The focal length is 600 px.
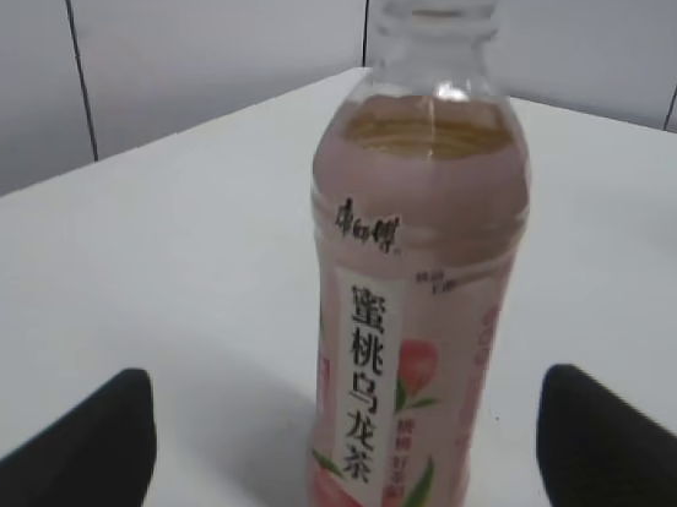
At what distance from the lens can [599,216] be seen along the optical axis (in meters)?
0.490

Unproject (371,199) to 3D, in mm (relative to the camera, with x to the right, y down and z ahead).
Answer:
(9, -15, 160)

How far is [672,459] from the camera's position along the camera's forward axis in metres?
0.086

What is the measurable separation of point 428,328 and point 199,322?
0.658ft

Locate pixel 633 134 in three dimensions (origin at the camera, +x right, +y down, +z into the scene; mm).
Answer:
(316, -129, 651)

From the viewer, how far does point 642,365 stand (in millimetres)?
340

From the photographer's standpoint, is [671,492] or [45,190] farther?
[45,190]

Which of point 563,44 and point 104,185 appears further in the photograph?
point 563,44

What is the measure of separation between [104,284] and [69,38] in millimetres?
314

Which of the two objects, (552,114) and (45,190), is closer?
(45,190)

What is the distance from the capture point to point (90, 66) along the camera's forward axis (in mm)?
598

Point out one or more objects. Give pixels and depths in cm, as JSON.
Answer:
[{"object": "bottle", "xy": [418, 303], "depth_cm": 16.9}]

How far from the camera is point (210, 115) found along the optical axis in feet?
2.409

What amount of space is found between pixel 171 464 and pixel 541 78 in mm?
653

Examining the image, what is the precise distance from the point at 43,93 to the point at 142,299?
307 millimetres

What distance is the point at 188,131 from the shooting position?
60.7 centimetres

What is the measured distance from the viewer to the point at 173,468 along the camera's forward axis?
0.847 feet

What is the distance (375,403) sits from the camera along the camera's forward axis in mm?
192
